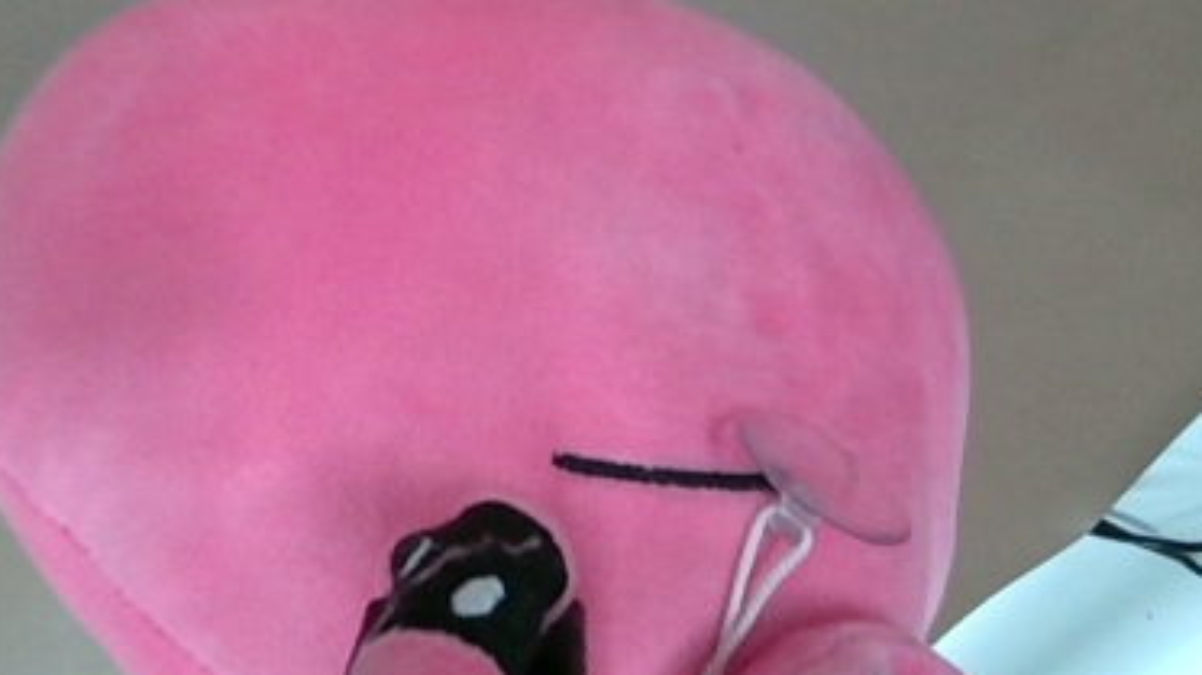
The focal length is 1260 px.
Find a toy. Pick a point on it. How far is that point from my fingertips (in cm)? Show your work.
Where the fingertips would meet: at (474, 666), depth ≈ 16.4 cm
Toy: at (473, 289), depth ≈ 19.5 cm
Forward = object depth - fingertip depth = 19.5 - 16.4 = 3.1 cm
Right of the fingertips ≈ -0.2 cm
Down from the fingertips ≈ -4.8 cm
Straight-line distance = √(forward² + right² + down²) = √(3.1² + (-0.2)² + (-4.8)²) = 5.7 cm
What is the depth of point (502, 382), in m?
0.187
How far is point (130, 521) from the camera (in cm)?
18.0
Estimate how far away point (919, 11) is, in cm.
50.7
